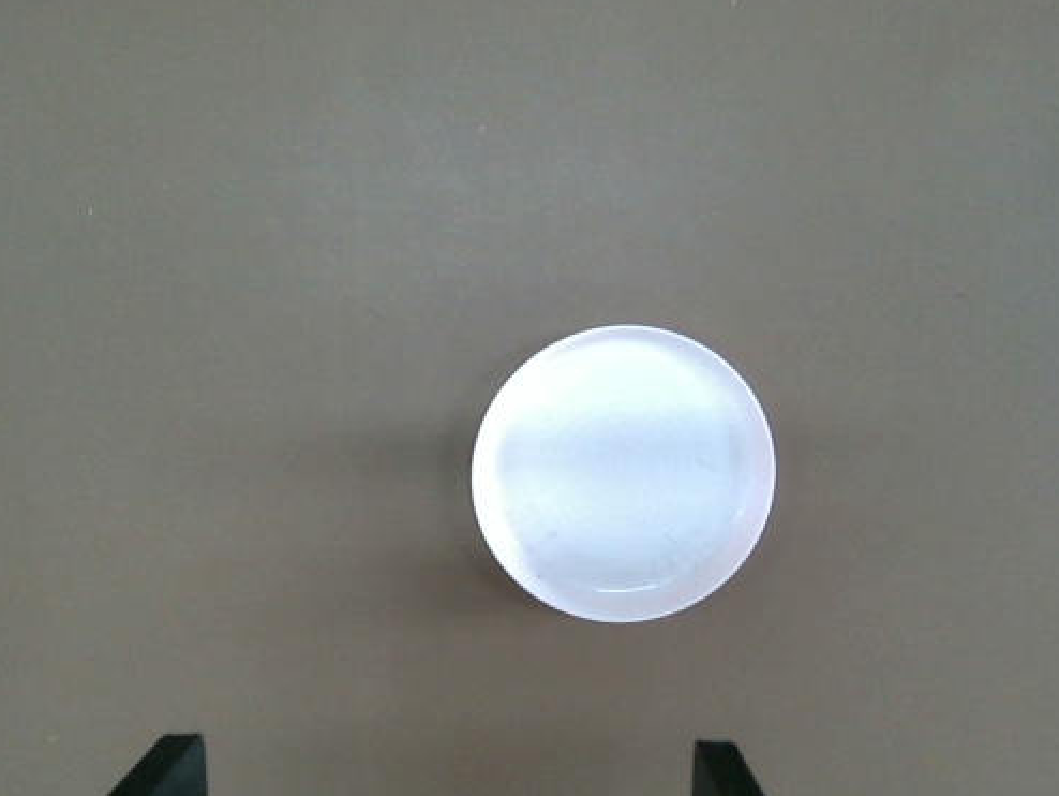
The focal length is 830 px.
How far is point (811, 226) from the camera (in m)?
0.498
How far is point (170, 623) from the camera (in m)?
0.546
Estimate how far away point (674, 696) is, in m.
0.553
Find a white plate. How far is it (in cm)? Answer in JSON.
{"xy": [622, 455], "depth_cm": 52.2}
